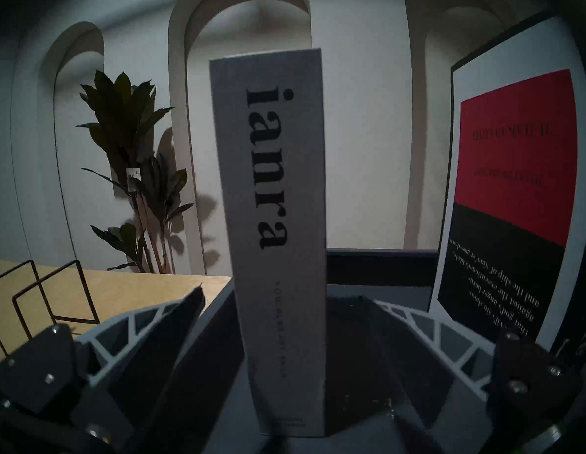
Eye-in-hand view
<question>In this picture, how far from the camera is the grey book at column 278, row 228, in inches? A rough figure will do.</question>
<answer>It's 4 inches away.</answer>
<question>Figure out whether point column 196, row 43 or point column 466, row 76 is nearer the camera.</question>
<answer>Point column 466, row 76 is the nearer one.</answer>
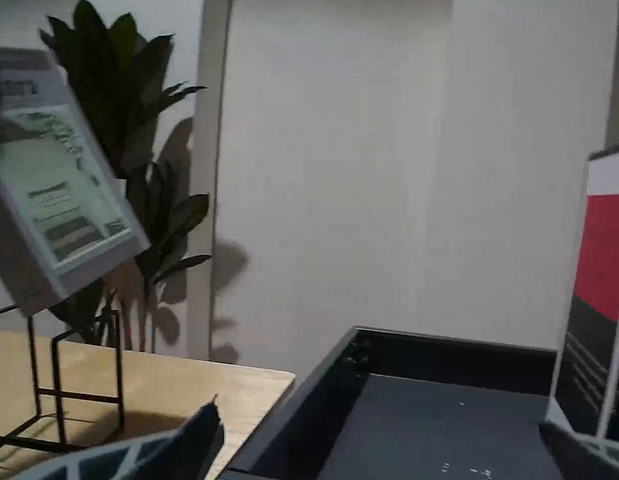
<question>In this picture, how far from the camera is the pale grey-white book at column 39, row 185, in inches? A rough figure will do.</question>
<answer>It's 17 inches away.</answer>
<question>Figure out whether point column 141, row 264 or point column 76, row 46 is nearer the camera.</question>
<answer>Point column 76, row 46 is the nearer one.</answer>
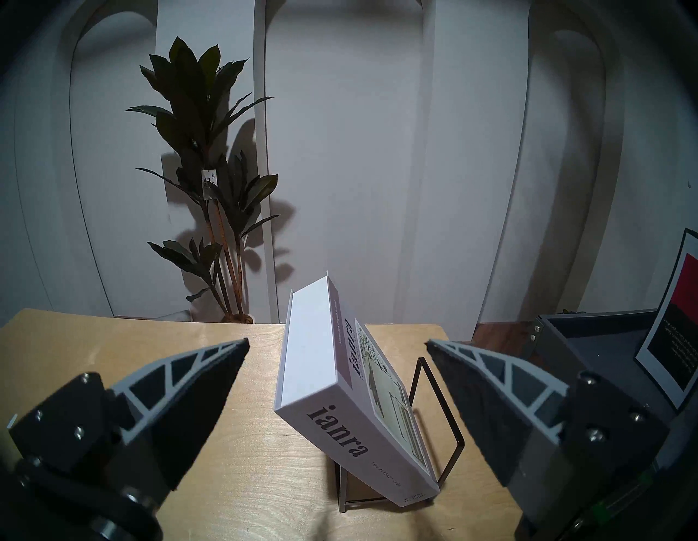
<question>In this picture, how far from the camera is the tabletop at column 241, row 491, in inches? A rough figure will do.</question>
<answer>It's 11 inches away.</answer>
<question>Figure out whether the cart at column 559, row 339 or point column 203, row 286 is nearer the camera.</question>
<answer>The cart at column 559, row 339 is the nearer one.</answer>
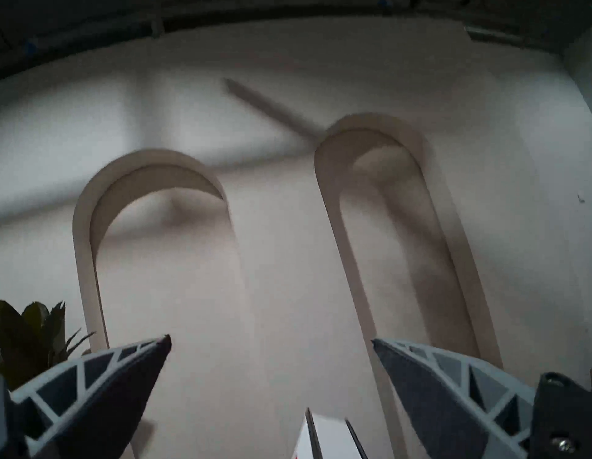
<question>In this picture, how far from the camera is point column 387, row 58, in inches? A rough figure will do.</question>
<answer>It's 79 inches away.</answer>
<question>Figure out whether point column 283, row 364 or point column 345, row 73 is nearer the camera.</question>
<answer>Point column 283, row 364 is the nearer one.</answer>
